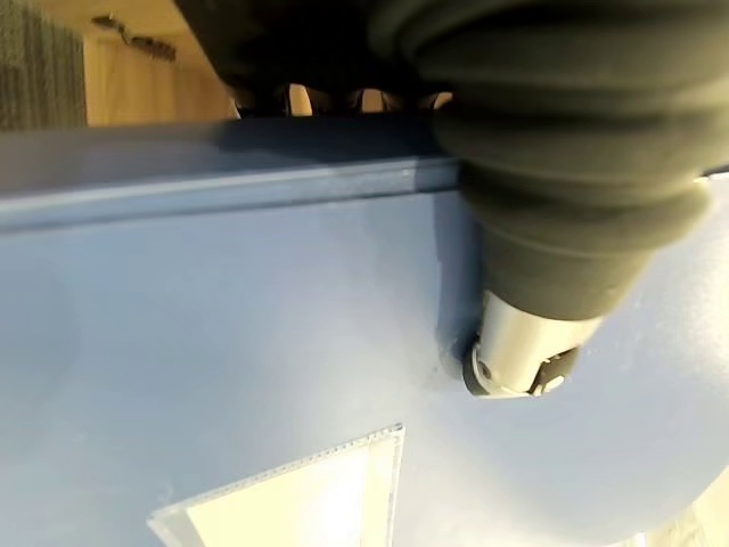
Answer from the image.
[request] How far does pixel 175,152 lie from the point of view of this shot? I need it in mm. Leave out the unit.
[reply] 63
[request] Could you check if pixel 538,343 is closer to the camera than 100 mm? True or false?
[reply] true
[request] Measure the straight-line distance from pixel 620,482 to pixel 538,343. I need it in mm. Leave out the unit.
[reply] 133
[request] At what distance from the camera does pixel 483,390 appear? I need it in mm. Leave out the unit.
[reply] 98
[request] Which is further into the scene, pixel 247,295 or pixel 193,530?
[reply] pixel 193,530
[request] Next, the distance between pixel 193,530 and pixel 263,492. I need it in mm. Leave out the unit.
[reply] 25
